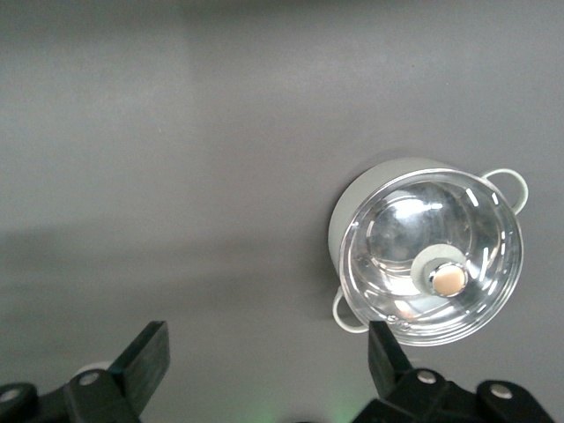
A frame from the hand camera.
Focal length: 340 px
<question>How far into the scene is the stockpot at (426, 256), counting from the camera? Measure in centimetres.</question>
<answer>approx. 40.8 cm</answer>
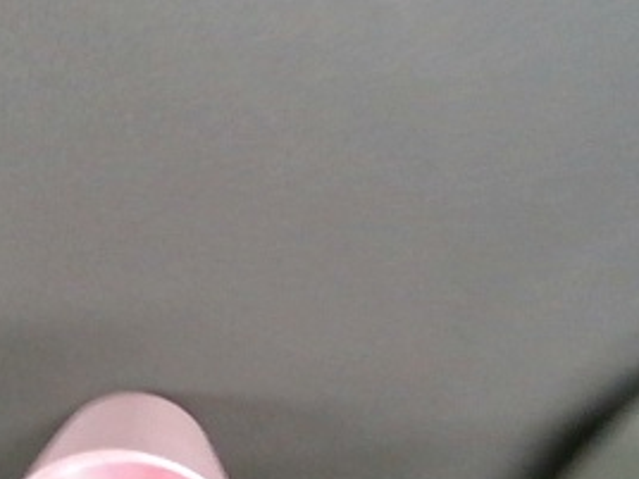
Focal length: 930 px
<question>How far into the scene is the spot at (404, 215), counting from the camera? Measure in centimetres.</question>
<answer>approx. 32.8 cm</answer>
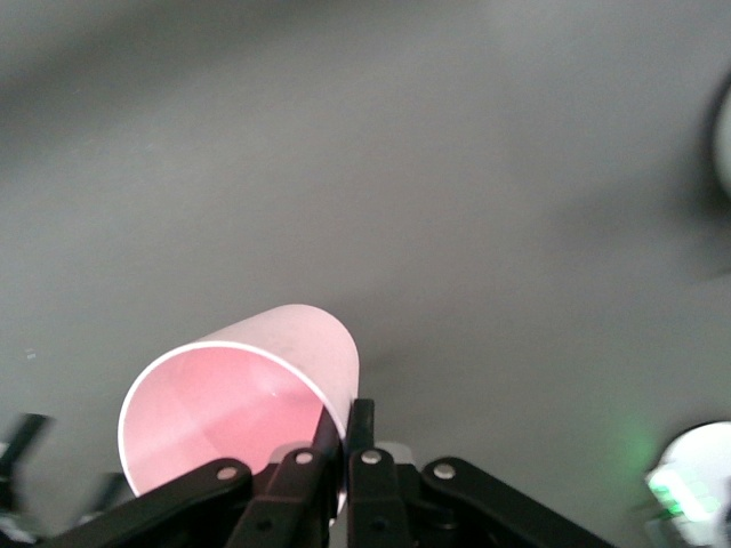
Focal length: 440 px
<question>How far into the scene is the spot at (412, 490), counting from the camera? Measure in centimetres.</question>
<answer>approx. 11.2 cm</answer>
